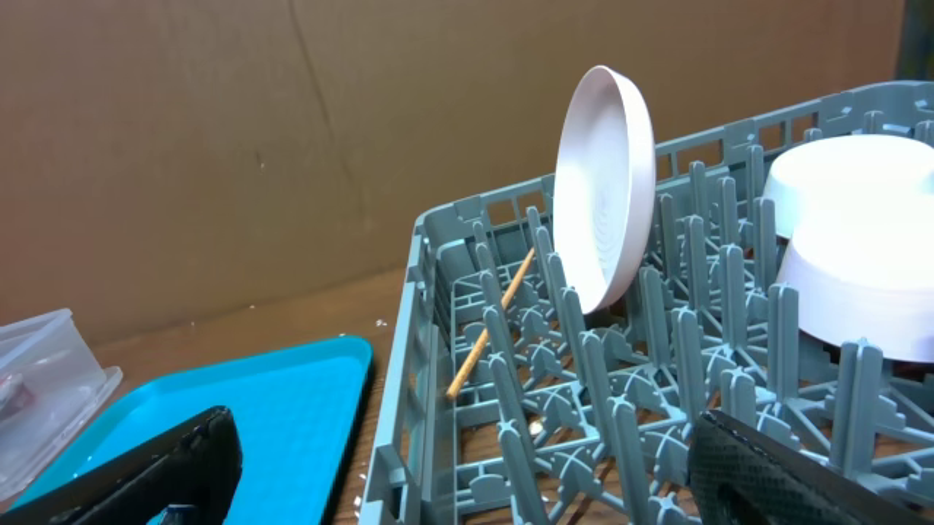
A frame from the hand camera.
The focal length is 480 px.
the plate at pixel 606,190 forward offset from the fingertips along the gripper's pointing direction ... 30.4cm.
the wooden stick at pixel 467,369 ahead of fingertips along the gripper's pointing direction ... 21.0cm.
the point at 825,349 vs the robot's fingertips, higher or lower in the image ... Higher.
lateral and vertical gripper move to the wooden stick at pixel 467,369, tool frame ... Right: 0.2cm, then down: 14.5cm.
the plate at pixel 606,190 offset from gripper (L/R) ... Right: 11.5cm.
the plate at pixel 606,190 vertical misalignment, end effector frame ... Down: 3.7cm.
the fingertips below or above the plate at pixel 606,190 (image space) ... Below.
